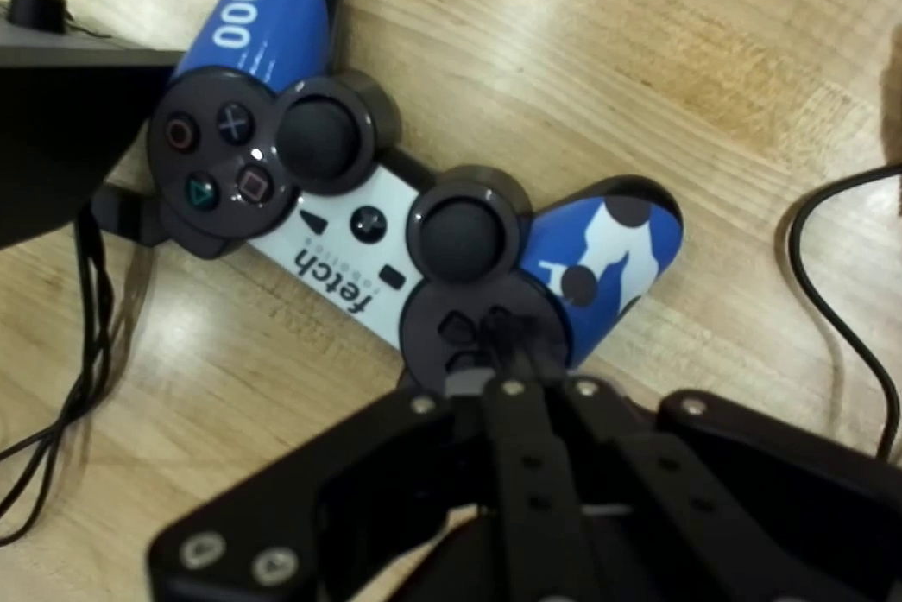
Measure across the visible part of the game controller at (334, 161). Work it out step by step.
Real size ≈ 13.7 cm
Edges: (179, 65), (607, 332)
Size in the image = √((607 - 179)² + (332 - 65)²) = 504 px
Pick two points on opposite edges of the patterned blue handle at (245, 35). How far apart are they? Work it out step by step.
Real size ≈ 3.6 cm
Edges: (198, 35), (329, 35)
Size in the image = 329 - 198 = 131 px
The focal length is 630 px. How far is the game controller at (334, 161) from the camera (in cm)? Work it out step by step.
Distance from the camera = focal length × real size / size in the image = 630 × 13.7 / 504 = 17.1 cm
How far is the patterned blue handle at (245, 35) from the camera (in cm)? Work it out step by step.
Distance from the camera = focal length × real size / size in the image = 630 × 3.6 / 131 = 17.3 cm
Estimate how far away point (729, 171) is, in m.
0.196
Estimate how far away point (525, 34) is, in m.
0.197
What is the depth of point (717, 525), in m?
0.082
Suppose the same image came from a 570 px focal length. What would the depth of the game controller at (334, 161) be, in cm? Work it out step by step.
Distance from the camera = focal length × real size / size in the image = 570 × 13.7 / 504 = 15.5 cm
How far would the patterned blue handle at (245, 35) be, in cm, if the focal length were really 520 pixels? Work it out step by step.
Distance from the camera = focal length × real size / size in the image = 520 × 3.6 / 131 = 14.3 cm
